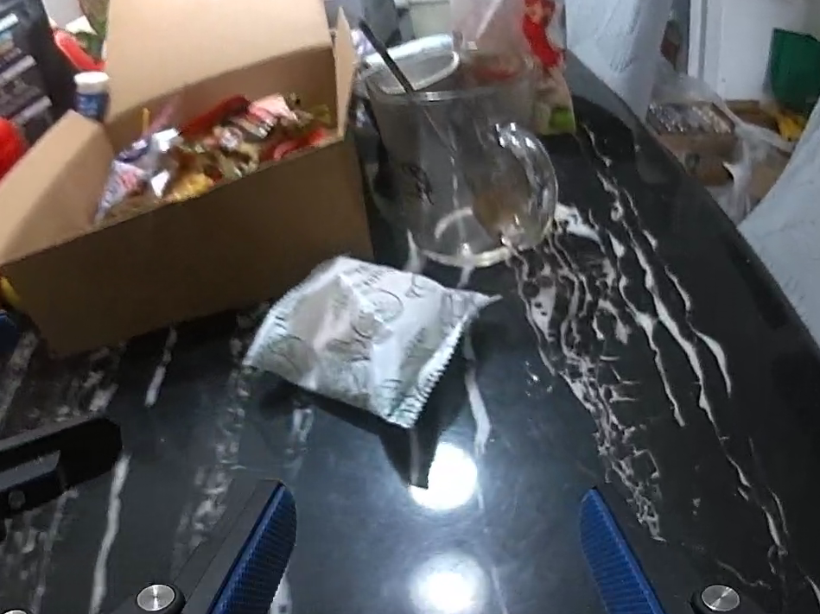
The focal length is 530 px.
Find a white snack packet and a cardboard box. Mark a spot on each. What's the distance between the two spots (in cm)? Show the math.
White snack packet: at (370, 337), depth ≈ 22.4 cm
Cardboard box: at (216, 9), depth ≈ 40.1 cm
Offset in the image plane ≈ 36.7 cm
Depth offset = 40.1 − 22.4 = 17.7 cm
Straight-line distance = √(offset in the image plane² + depth offset²) = √(36.7² + 17.7²) = 40.7 cm
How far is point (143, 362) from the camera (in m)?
0.290
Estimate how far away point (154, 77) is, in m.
0.401
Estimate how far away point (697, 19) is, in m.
1.519
